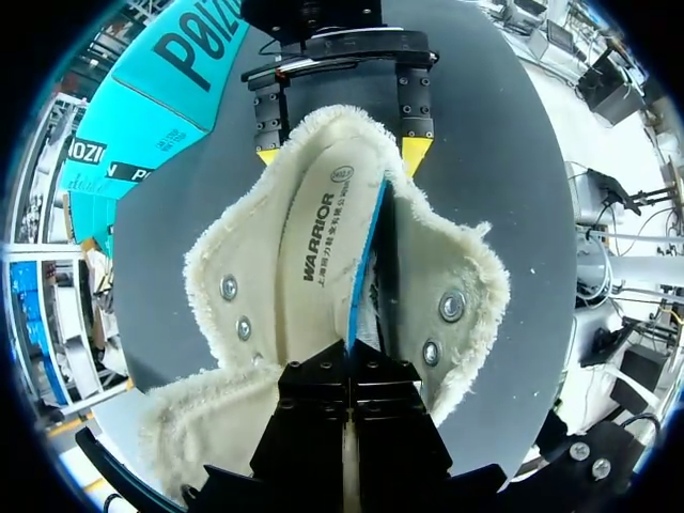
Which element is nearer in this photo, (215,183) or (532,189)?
(532,189)

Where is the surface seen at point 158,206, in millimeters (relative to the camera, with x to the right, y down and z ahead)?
(-235, -69, 200)

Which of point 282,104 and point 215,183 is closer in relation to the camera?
point 282,104

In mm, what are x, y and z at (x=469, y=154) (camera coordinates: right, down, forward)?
(97, -87, 146)

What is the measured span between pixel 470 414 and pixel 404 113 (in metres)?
0.246

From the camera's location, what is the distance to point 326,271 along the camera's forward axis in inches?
4.37

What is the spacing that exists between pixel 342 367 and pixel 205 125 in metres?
0.265

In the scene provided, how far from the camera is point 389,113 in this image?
0.510 ft

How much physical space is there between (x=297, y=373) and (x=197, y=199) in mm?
205

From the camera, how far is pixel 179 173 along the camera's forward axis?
0.193 m

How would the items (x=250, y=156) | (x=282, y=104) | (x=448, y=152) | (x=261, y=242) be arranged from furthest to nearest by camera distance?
1. (x=250, y=156)
2. (x=448, y=152)
3. (x=282, y=104)
4. (x=261, y=242)

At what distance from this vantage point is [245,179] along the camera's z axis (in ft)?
0.580

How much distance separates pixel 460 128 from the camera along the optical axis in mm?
147

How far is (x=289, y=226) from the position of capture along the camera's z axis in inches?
4.87

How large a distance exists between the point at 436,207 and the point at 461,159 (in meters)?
0.048

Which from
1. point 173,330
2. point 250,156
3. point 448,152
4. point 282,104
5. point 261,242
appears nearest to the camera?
point 261,242

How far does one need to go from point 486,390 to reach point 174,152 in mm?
421

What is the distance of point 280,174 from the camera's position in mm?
116

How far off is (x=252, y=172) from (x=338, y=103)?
9.7 centimetres

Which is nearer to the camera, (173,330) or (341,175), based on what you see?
(341,175)

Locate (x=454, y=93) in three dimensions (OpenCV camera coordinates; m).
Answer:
(0.097, -0.154, 0.145)

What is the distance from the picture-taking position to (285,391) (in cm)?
7.1

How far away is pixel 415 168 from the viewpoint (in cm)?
13.7
